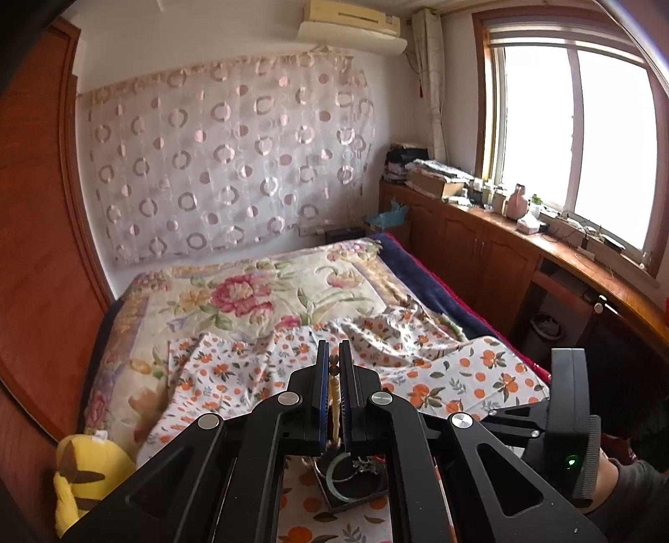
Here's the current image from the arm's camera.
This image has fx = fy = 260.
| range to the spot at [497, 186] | 148 cm. |
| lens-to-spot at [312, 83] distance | 149 cm. |
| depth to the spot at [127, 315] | 82 cm. |
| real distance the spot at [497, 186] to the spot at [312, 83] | 157 cm. |
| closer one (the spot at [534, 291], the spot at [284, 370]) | The spot at [284, 370]. |
